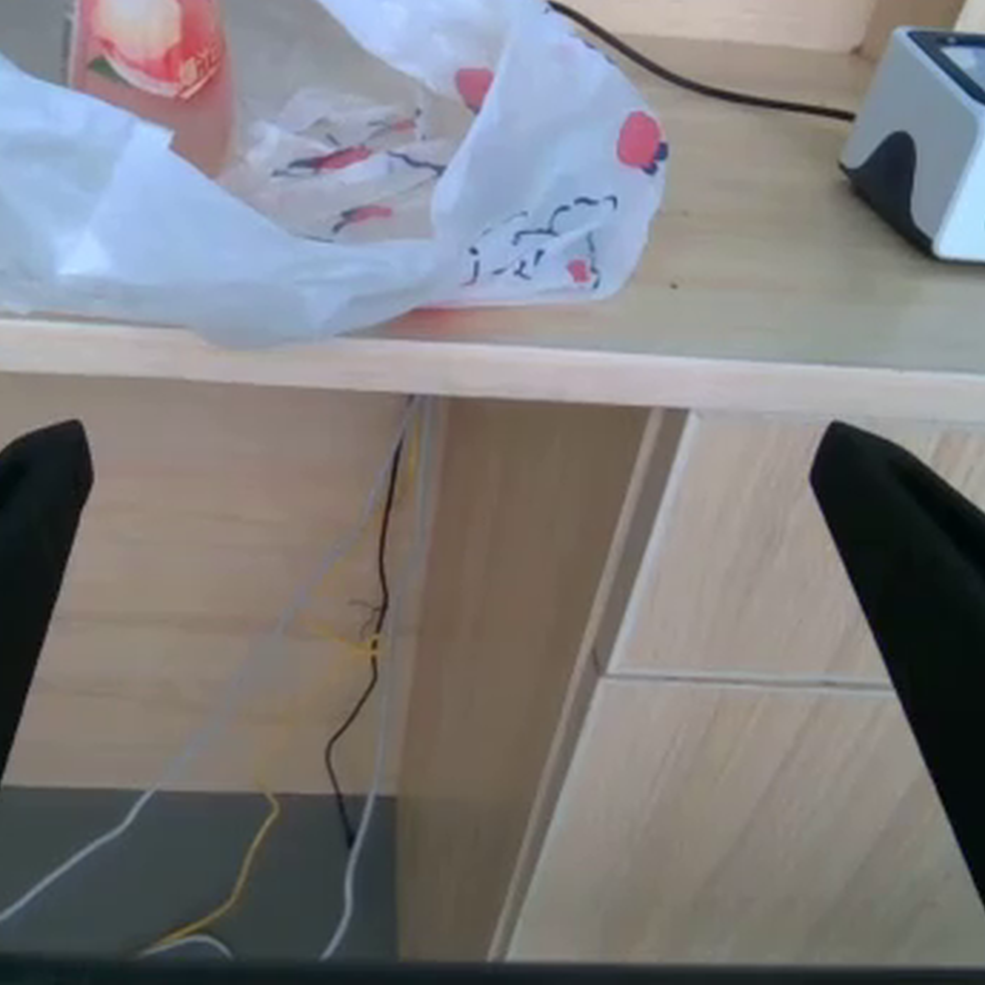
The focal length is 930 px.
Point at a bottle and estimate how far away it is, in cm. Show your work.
Pixel: (147, 55)
Endpoints: (69, 67), (226, 67)
Size in pixels = 226 − 69 = 157 px
Real size ≈ 6.0 cm
Depth = focal length × real size ÷ size in pixels = 930 × 6.0 ÷ 157 = 35.5 cm
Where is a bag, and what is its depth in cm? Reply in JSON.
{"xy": [469, 189], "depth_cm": 32.8}
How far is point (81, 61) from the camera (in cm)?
35.4
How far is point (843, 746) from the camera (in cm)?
44.0
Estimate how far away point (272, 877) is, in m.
1.10
